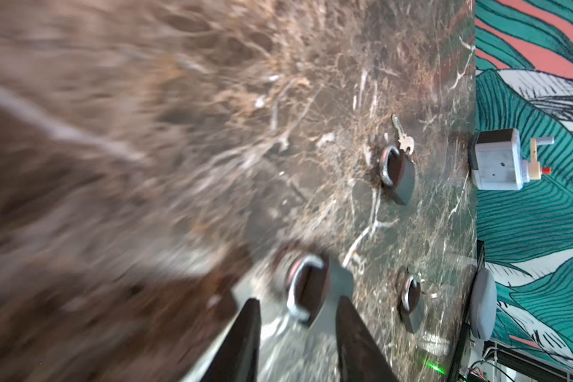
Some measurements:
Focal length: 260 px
### Which vertical edge of the frame is the closest one to the black padlock seen at [397, 169], left or right? Format: JSON
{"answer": "right"}

### If an object at the centre and the small silver key seen at [405, 139] were listed from left to right, would the small silver key seen at [405, 139] be listed before or after the centre object? Format: JSON
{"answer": "after"}

### Looking at this photo directly, which side of the picture is the black padlock seen at [397, 169] on, left or right? Format: JSON
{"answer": "right"}

